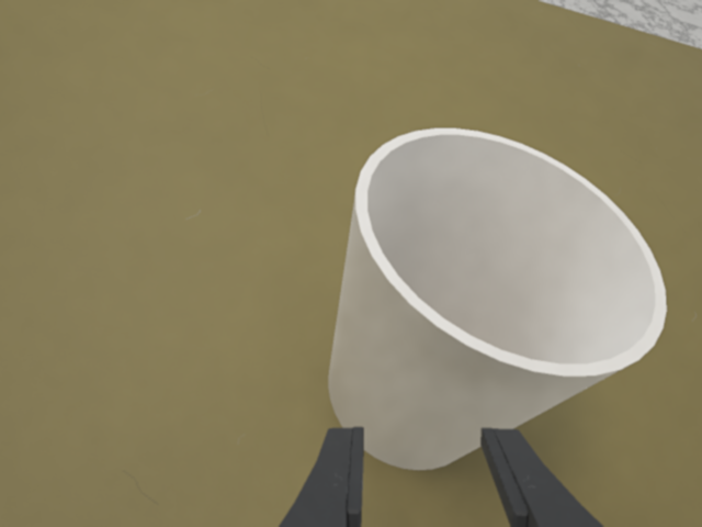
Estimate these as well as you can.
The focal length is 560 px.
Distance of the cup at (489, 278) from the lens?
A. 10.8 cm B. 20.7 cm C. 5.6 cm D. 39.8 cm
B. 20.7 cm
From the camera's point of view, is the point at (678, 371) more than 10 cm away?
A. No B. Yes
B. Yes
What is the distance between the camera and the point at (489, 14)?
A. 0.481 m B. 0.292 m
A. 0.481 m
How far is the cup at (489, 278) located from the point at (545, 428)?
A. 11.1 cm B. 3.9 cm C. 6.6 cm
C. 6.6 cm
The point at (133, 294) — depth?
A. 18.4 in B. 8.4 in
B. 8.4 in
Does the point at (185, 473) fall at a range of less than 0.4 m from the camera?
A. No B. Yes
B. Yes
